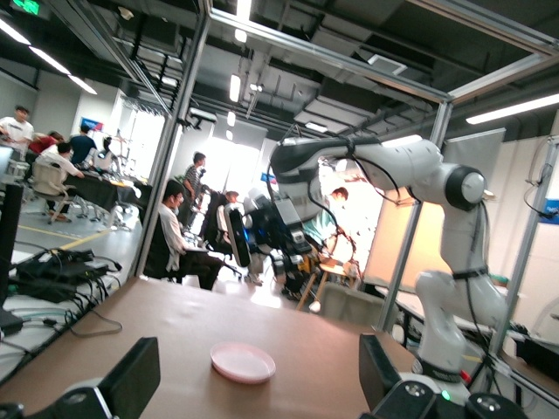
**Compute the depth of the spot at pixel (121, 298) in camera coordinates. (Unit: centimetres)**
119.0 cm

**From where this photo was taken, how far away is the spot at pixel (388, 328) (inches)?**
65.9 in

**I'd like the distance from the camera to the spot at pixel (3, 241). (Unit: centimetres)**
90.3 cm

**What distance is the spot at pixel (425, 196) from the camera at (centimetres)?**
85.8 cm

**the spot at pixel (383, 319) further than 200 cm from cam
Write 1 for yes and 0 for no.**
0

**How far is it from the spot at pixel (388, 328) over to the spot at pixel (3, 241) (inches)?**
61.9 in

